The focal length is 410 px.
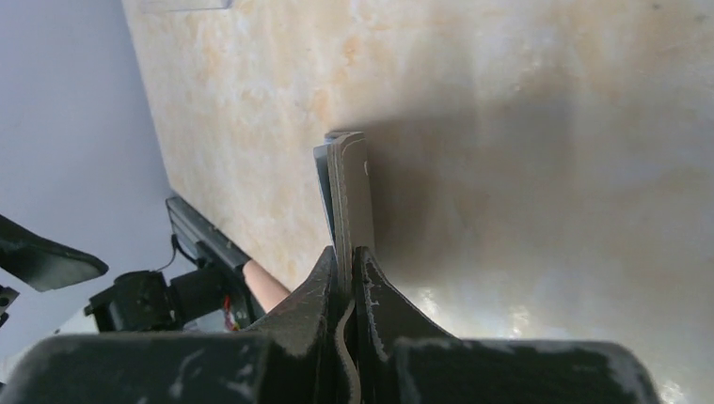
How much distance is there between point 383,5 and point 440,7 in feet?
0.114

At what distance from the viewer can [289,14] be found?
0.249 m

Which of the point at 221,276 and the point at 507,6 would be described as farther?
the point at 221,276

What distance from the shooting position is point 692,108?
103 millimetres

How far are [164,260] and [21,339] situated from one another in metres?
0.257

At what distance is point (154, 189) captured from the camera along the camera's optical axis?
2.554 feet

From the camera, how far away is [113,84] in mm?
695

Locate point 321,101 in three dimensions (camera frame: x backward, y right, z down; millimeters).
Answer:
(-246, -22, -61)

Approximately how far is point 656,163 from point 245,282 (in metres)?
0.442

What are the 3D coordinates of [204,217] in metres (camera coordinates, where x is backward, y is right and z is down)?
(-0.616, -0.230, 0.023)

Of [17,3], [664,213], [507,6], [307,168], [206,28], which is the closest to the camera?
[664,213]

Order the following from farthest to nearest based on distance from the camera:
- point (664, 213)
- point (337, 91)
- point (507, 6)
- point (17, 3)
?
point (17, 3) > point (337, 91) > point (507, 6) > point (664, 213)

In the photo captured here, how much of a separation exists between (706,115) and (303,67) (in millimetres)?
204

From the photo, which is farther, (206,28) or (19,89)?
(19,89)

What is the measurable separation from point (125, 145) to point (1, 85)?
18.4 centimetres

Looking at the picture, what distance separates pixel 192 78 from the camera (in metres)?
0.446

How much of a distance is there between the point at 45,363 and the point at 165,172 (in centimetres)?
82.8

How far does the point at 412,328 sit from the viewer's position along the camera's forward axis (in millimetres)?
78

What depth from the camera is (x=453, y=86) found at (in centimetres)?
16.3

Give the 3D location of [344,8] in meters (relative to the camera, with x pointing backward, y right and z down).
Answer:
(-0.205, -0.006, -0.098)

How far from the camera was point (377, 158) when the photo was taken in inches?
8.53

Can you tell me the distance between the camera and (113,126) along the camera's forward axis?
71.2cm

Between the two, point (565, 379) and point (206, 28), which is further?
point (206, 28)
